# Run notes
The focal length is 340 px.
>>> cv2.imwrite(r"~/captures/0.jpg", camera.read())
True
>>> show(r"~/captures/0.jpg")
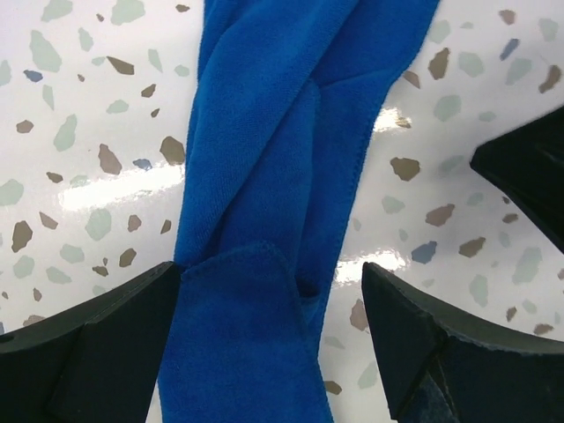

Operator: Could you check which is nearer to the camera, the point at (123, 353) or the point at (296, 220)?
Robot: Depth-wise, of the point at (123, 353) and the point at (296, 220), the nearer is the point at (123, 353).
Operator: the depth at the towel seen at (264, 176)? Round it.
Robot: From the lens, the towel seen at (264, 176) is about 18 cm away.
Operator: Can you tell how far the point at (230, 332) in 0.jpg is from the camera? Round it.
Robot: From where the picture was taken, the point at (230, 332) in 0.jpg is about 19 cm away.
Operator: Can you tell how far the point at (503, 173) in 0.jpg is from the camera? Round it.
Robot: In camera coordinates, the point at (503, 173) in 0.jpg has a depth of 16 cm.
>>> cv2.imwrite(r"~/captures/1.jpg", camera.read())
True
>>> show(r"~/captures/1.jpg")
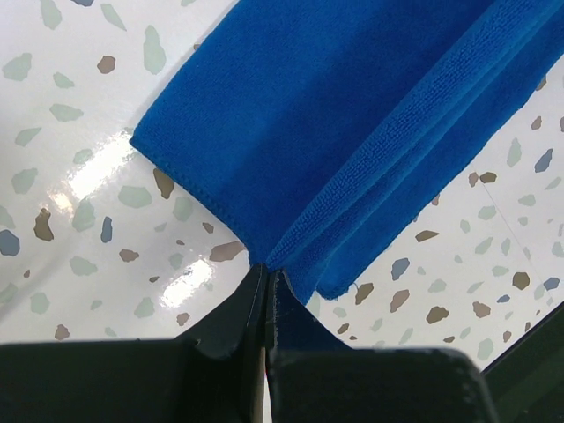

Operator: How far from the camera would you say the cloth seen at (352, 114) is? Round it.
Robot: In this image, the depth of the cloth seen at (352, 114) is roughly 21 cm.
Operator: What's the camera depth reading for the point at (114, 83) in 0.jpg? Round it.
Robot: The z-distance from the camera to the point at (114, 83) in 0.jpg is 21 cm.
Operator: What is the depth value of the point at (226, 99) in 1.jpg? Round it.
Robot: The camera sees the point at (226, 99) in 1.jpg at a depth of 19 cm.
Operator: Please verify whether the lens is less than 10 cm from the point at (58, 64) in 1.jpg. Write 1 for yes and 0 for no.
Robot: 0
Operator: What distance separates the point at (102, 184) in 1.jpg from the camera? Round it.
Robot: Looking through the camera, the point at (102, 184) in 1.jpg is about 20 cm away.
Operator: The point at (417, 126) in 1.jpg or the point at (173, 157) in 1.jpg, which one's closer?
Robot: Looking at the point at (173, 157) in 1.jpg and the point at (417, 126) in 1.jpg, the camera sits closer to the point at (417, 126) in 1.jpg.
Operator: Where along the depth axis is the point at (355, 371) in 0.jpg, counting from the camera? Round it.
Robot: The camera depth at the point at (355, 371) in 0.jpg is 23 cm.
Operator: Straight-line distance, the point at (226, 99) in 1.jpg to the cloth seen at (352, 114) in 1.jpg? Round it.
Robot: Straight-line distance, the point at (226, 99) in 1.jpg to the cloth seen at (352, 114) in 1.jpg: 7 cm.
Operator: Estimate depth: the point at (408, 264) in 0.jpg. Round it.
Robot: The depth of the point at (408, 264) in 0.jpg is 22 cm.
